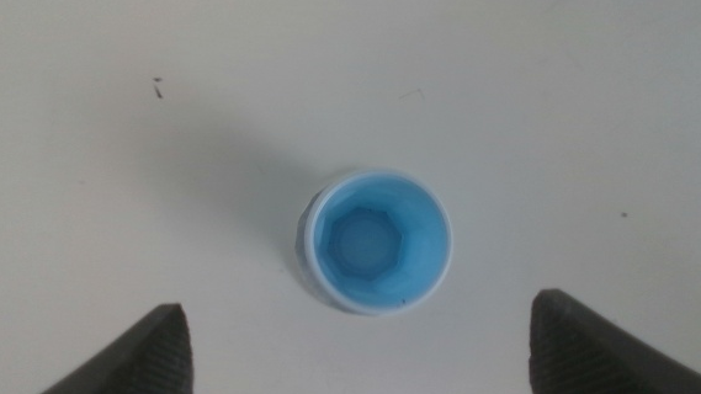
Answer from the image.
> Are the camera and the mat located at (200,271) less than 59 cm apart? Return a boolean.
True
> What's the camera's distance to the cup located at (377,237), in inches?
Approximately 13.6 in.
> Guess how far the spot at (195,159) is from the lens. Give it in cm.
Approximately 34.9 cm.
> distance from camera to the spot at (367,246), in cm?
Approximately 34.3 cm.
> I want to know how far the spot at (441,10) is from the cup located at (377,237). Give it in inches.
Approximately 6.3 in.
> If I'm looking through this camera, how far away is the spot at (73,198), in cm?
Approximately 34.1 cm.
